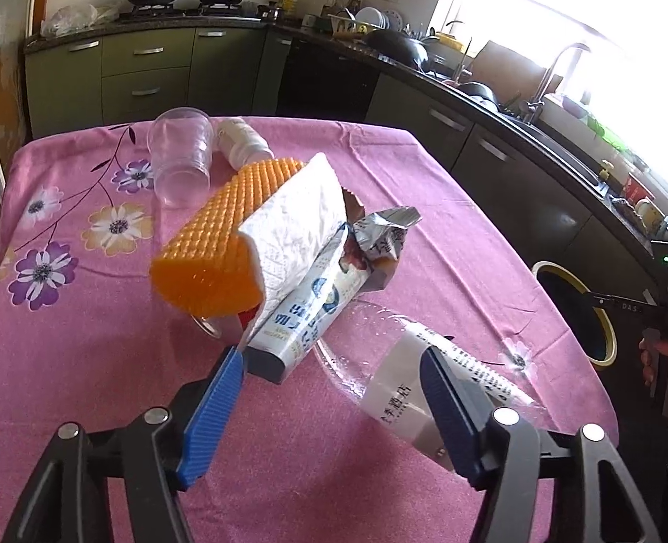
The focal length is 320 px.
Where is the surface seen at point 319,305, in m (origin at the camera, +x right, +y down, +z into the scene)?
(-0.007, 0.016, 0.154)

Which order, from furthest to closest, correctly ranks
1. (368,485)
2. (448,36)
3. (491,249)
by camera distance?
(448,36) → (491,249) → (368,485)

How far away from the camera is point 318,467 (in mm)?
162

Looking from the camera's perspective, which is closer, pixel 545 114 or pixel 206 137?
pixel 206 137

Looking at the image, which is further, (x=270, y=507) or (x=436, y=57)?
(x=436, y=57)

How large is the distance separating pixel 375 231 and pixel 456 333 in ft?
0.422

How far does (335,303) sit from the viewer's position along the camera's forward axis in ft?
0.543

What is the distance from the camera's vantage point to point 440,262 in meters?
0.328

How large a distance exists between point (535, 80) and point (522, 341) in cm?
117.6

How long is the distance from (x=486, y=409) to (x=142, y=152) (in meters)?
0.408

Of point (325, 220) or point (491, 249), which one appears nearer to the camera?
point (325, 220)

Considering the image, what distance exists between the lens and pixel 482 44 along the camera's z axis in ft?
3.766

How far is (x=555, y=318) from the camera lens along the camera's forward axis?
1.059 feet

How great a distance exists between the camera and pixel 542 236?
28.22 inches

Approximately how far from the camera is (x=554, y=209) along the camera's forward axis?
0.669 meters

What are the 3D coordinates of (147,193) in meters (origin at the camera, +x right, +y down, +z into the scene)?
(-0.188, -0.079, 0.280)

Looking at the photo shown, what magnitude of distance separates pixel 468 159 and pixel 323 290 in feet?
2.754

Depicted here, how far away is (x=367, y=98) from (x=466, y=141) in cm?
42.2

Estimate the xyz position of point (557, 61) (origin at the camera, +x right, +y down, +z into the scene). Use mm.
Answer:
(813, -762, 765)

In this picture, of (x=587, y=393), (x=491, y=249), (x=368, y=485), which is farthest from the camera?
(x=491, y=249)

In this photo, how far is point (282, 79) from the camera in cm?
136.3

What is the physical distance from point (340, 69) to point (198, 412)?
4.251 ft

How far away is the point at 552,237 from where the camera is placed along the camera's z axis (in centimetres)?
69.5
